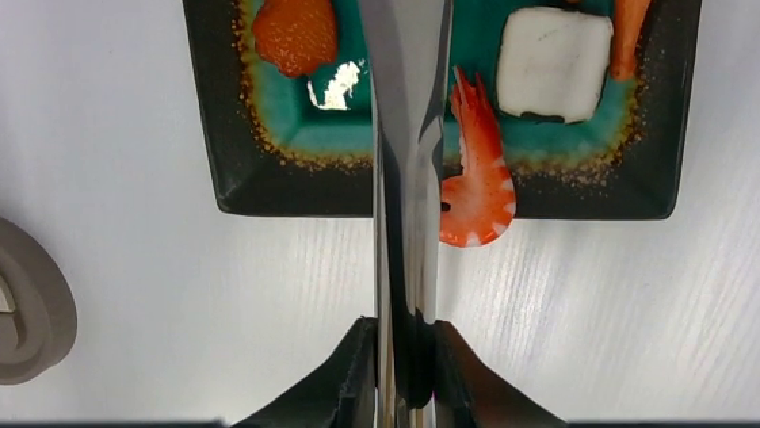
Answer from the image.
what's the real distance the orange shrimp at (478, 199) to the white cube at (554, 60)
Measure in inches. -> approx 2.4in
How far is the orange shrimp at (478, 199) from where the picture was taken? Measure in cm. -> Depth: 22.3cm.
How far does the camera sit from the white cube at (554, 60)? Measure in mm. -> Its depth is about 198mm.
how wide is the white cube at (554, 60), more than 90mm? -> No.
